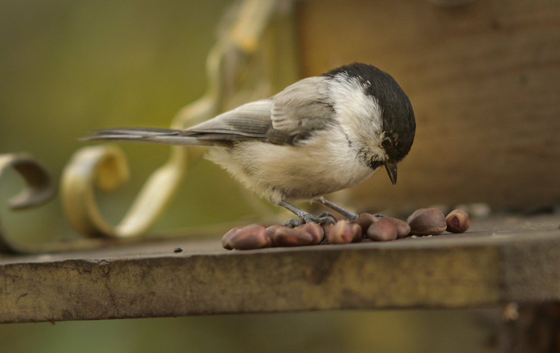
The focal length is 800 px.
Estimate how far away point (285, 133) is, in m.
0.274
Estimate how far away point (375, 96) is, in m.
0.264
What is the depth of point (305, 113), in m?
0.272
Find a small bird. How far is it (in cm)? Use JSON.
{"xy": [304, 136], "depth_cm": 26.8}
